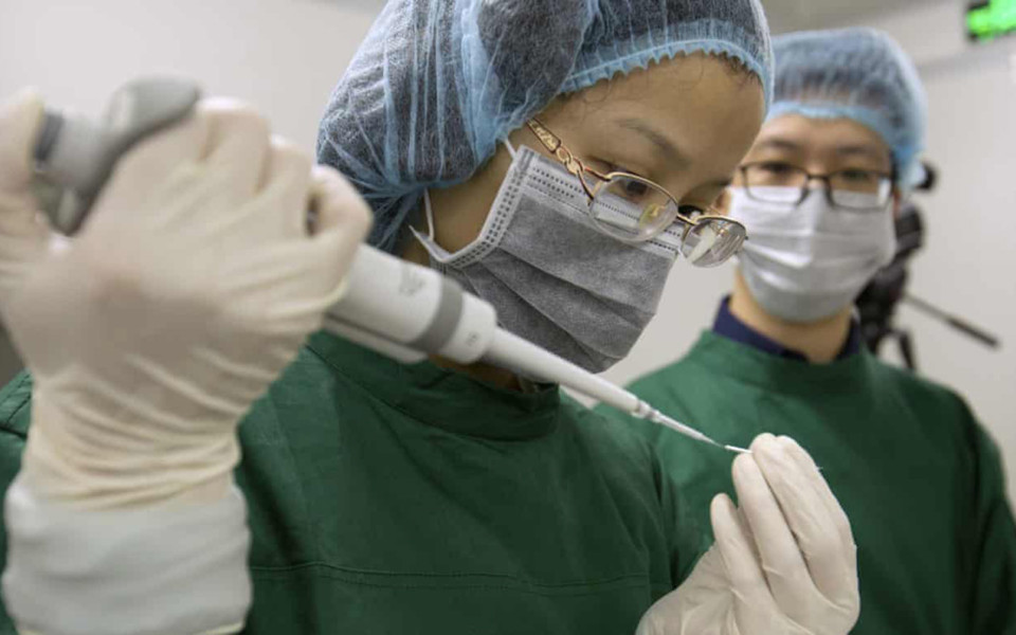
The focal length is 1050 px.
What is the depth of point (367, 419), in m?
0.56
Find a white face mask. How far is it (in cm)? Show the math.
Location: (811, 251)
Opposite edges: (743, 251), (891, 255)
Size in pixels = √((891 − 743)² + (255 − 251)²) = 148 px
Physical size ≈ 12.6 cm
Depth = focal length × physical size / size in pixels = 1050 × 12.6 / 148 = 89.4 cm
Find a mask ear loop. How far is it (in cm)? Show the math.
Location: (428, 195)
Opposite edges: (427, 217), (512, 145)
Size in pixels = √((512 − 427)² + (217 − 145)²) = 111 px
Physical size ≈ 6.2 cm
Depth = focal length × physical size / size in pixels = 1050 × 6.2 / 111 = 58.6 cm
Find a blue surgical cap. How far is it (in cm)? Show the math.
Location: (855, 88)
Opposite edges: (773, 39), (923, 132)
Size in pixels = √((923 − 773)² + (132 − 39)²) = 176 px
Physical size ≈ 15.1 cm
Depth = focal length × physical size / size in pixels = 1050 × 15.1 / 176 = 90.1 cm
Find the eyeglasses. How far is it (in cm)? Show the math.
Location: (647, 210)
Opposite edges: (526, 123), (733, 254)
Size in pixels = √((733 − 526)² + (254 − 123)²) = 245 px
Physical size ≈ 13.3 cm
Depth = focal length × physical size / size in pixels = 1050 × 13.3 / 245 = 57.0 cm
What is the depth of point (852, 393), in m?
0.90
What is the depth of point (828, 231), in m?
0.88
